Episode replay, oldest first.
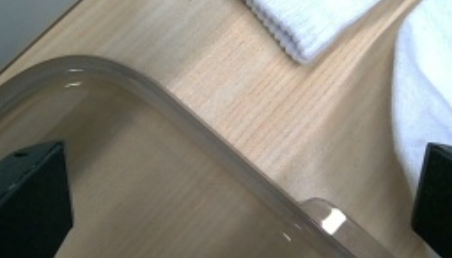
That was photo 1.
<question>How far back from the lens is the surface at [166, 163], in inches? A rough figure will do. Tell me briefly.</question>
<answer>Roughly 5 inches.</answer>
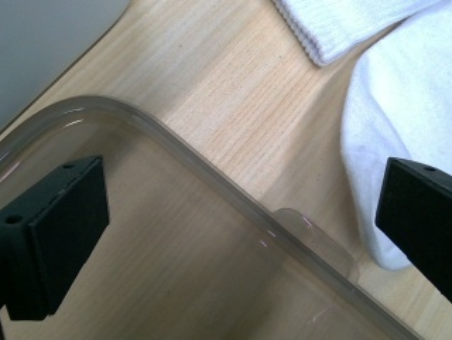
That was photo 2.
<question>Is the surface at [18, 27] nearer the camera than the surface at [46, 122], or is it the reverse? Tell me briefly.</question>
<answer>The surface at [18, 27], by the look of it.</answer>
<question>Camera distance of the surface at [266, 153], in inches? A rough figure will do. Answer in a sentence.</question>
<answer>That's 5 inches.</answer>
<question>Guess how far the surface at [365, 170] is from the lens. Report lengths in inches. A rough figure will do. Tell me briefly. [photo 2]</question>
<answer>Roughly 5 inches.</answer>
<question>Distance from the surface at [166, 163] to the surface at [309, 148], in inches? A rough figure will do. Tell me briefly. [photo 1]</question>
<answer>Roughly 2 inches.</answer>
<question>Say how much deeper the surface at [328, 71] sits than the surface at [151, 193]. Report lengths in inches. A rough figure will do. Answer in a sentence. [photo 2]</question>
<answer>The gap is 1 inch.</answer>
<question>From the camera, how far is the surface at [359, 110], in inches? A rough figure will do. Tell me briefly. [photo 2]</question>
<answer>6 inches, roughly.</answer>
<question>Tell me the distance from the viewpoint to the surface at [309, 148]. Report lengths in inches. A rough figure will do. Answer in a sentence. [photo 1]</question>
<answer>The surface at [309, 148] sits about 5 inches away.</answer>
